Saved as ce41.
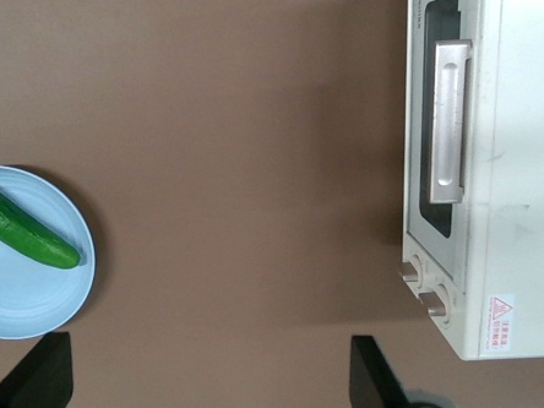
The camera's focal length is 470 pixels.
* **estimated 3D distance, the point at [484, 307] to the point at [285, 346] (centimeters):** 30.6
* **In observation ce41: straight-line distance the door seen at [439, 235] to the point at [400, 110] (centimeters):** 17.2
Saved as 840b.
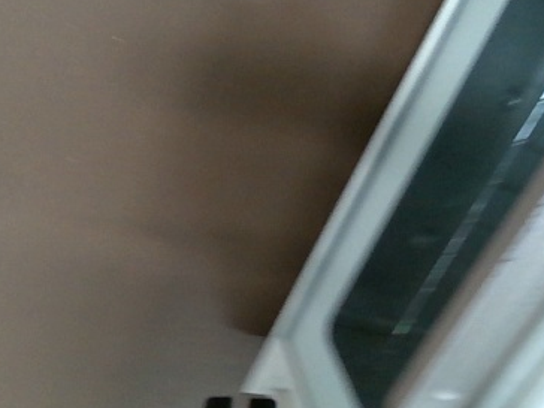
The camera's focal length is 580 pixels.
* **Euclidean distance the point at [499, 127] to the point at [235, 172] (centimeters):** 15.3
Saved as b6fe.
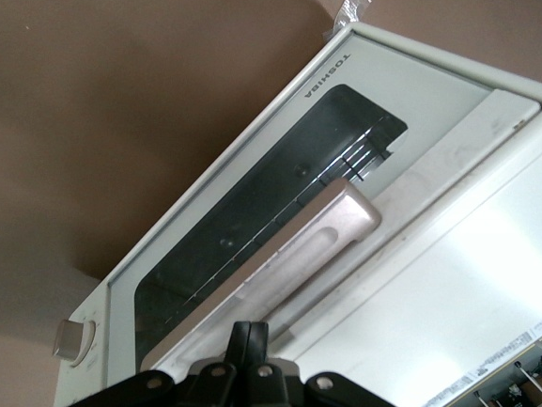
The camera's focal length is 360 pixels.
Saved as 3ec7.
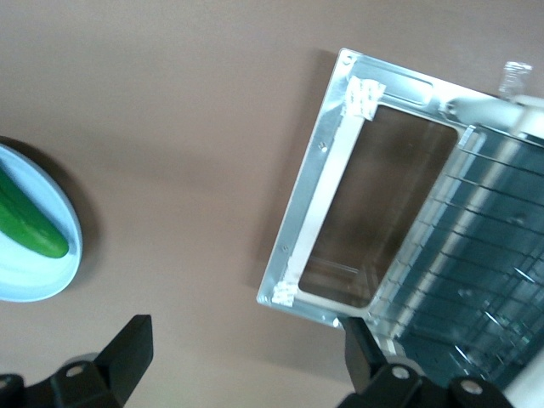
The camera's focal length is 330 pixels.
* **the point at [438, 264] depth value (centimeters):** 34.2
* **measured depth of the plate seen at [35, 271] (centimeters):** 43.6
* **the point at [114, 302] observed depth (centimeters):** 46.0
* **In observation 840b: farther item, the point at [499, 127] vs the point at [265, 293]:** point at [265, 293]
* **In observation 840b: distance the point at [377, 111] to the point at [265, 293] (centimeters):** 14.6
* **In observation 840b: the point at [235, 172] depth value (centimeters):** 34.9
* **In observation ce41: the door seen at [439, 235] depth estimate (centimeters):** 47.5
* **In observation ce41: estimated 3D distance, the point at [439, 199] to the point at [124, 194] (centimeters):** 36.6
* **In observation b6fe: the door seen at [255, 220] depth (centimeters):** 33.6
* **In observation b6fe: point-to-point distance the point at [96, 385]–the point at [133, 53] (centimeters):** 23.6
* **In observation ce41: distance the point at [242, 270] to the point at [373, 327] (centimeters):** 19.6
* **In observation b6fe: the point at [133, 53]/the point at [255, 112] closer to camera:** point at [133, 53]
